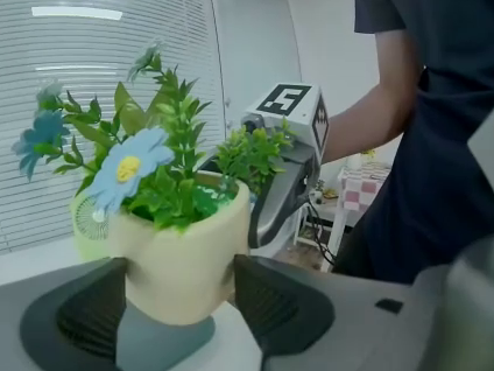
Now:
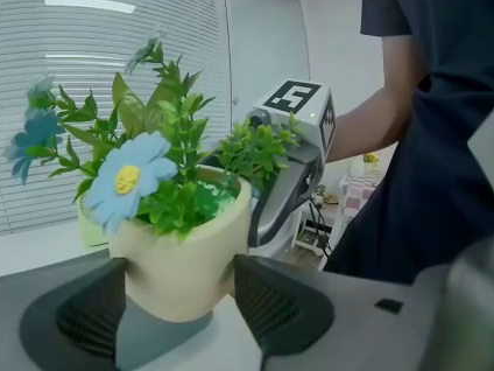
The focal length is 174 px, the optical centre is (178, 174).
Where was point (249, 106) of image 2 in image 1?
[243, 112]
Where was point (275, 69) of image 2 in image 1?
[266, 70]
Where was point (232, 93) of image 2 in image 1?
[224, 94]
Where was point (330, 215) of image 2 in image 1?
[330, 209]
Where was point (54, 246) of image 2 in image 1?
[53, 262]
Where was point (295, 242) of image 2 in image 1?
[296, 238]
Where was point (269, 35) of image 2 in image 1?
[258, 35]
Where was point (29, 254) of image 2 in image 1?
[29, 272]
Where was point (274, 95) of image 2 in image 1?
[266, 99]
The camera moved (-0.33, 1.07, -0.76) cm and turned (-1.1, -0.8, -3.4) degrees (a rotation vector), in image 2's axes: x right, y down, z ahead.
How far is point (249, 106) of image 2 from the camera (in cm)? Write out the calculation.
Match in image 1: (243, 112)
Lens distortion: too large to triangulate
Estimated depth ≈ 74.9 cm
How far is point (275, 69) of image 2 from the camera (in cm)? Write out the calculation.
Match in image 1: (266, 70)
Lens distortion: too large to triangulate
Estimated depth ≈ 82.7 cm
